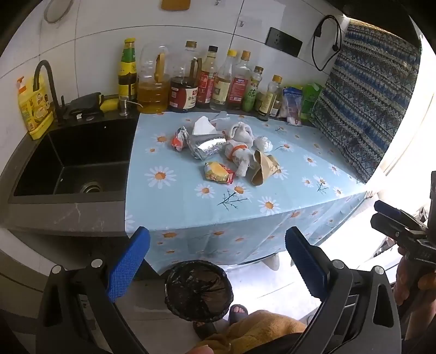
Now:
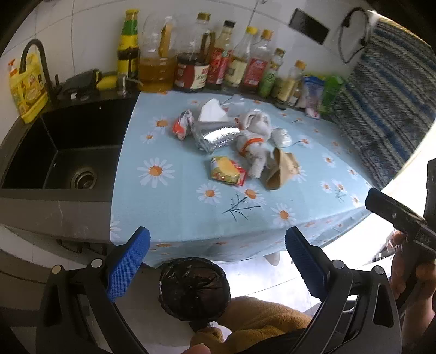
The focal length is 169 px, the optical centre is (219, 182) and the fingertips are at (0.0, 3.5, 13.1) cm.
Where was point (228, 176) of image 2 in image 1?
[219, 176]
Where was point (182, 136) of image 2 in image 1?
[180, 148]
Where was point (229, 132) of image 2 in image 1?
[217, 142]
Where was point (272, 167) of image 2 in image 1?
[255, 167]
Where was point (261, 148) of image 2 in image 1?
[244, 153]
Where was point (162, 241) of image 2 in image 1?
[169, 228]
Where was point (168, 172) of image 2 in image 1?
[171, 176]
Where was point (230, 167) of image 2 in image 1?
[220, 169]
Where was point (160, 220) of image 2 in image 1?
[166, 212]
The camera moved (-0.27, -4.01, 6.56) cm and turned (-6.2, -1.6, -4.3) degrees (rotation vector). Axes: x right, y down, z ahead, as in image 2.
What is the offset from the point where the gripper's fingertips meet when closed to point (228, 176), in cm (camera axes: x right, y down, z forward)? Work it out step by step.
Match in image 1: (219, 176)
Lens distortion: small
With the camera's turn undone = (219, 176) rotated by (6.2, 1.6, 4.3) degrees = (225, 158)
Parallax in y = 158 − 176 = -18 px
Pixels from centre = 158 − 182 = -24 px
Depth = (focal length × move down − pixels from centre × move ahead) ÷ parallax = (169 × (-4.01) − (-24) × 6.56) ÷ (-18) = (-677.69 − (-157.44)) ÷ (-18) = -520.25 ÷ (-18) = 28.9 cm
Right of the camera = (x − centre x) × depth ÷ focal length = (228 − 219) × 28.9 ÷ 169 = 1.5 cm
Down from the camera = (y − centre y) × depth ÷ focal length = (176 − 182) × 28.9 ÷ 169 = -1.0 cm
Offset = (right, down, depth) − fingertips = (1.5, -1.0, 28.9) − (0.0, 3.5, 13.1) = (1.5, -4.5, 15.8) cm
Between the fingers? no
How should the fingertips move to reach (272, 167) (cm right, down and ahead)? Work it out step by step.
Match in image 1: (255, 167)
Lens distortion: small
With the camera's turn undone = (255, 167) rotated by (6.2, 1.6, 4.3) degrees = (262, 151)
Parallax in y = 151 − 167 = -16 px
Pixels from centre = 151 − 182 = -31 px
Depth = (focal length × move down − pixels from centre × move ahead) ÷ parallax = (169 × (-4.01) − (-31) × 6.56) ÷ (-16) = (-677.69 − (-203.36)) ÷ (-16) = -474.33 ÷ (-16) = 29.6 cm
Right of the camera ≈ 9.8 cm
Down from the camera ≈ -2.7 cm
Offset = (right, down, depth) − fingertips = (9.8, -2.7, 29.6) − (0.0, 3.5, 13.1) = (9.8, -6.2, 16.5) cm
Between the fingers? no
